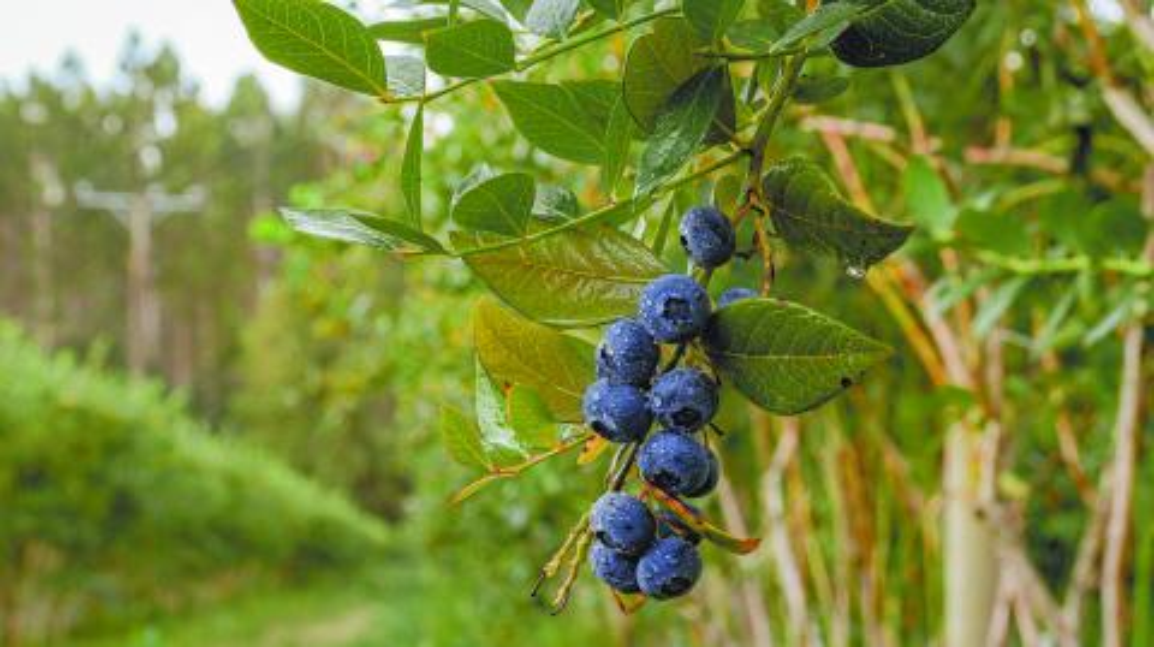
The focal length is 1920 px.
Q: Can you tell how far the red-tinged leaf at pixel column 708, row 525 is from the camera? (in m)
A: Roughly 0.417 m.
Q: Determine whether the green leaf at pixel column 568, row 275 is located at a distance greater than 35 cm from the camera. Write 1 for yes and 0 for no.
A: 1
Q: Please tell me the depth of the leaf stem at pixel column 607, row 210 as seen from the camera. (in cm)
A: Roughly 42.9 cm.
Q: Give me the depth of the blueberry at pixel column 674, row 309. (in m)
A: Roughly 0.405 m.
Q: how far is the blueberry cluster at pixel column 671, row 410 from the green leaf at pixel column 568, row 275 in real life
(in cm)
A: Roughly 5.7 cm.
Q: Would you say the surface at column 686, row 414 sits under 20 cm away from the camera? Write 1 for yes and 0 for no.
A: 0
